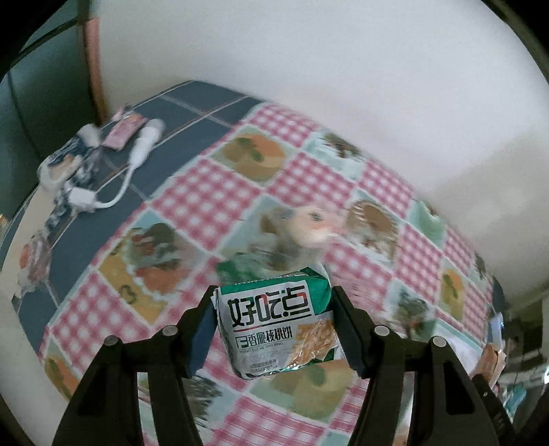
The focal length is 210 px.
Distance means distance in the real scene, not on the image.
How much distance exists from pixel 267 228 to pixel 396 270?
0.222 m

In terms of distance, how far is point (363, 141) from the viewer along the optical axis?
1.319 feet

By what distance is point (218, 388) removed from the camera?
0.602 ft

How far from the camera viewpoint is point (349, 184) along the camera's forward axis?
35.8cm

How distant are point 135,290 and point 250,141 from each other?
0.310 metres

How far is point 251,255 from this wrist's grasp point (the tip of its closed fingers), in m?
0.139

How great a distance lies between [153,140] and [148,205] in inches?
5.20

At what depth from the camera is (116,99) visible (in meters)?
0.719

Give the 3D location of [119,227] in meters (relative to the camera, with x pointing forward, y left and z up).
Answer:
(0.240, 0.217, 0.012)

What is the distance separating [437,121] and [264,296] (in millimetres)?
453

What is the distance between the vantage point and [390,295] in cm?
28.0

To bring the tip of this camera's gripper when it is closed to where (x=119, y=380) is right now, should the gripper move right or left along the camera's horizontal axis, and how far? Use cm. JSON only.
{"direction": "left", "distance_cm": 4.9}

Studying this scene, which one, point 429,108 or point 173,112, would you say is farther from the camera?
point 173,112

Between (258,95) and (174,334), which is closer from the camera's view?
(174,334)

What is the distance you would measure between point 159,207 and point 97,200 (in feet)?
0.399

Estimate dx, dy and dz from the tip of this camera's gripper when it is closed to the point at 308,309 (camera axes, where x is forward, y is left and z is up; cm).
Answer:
(-3.0, -1.8, -0.2)

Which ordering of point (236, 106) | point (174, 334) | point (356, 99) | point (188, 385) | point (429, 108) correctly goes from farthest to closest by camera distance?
point (236, 106) > point (356, 99) > point (429, 108) > point (188, 385) > point (174, 334)

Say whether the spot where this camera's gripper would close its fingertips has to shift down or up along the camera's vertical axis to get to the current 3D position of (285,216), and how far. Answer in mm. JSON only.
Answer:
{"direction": "up", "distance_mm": 59}

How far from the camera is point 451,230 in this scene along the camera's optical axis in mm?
363

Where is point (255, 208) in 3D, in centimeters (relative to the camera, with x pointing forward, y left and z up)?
(30.0, 2.6, 3.9)

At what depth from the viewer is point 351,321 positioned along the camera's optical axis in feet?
0.257

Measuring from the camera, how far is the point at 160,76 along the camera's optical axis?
51.5 centimetres

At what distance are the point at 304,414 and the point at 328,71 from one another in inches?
22.81

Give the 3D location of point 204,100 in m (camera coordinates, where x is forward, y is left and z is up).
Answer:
(0.417, 0.168, 0.330)

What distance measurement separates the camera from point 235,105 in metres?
0.424

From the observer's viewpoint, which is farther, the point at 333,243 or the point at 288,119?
the point at 288,119

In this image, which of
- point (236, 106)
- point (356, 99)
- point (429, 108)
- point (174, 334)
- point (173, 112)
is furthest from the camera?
point (236, 106)
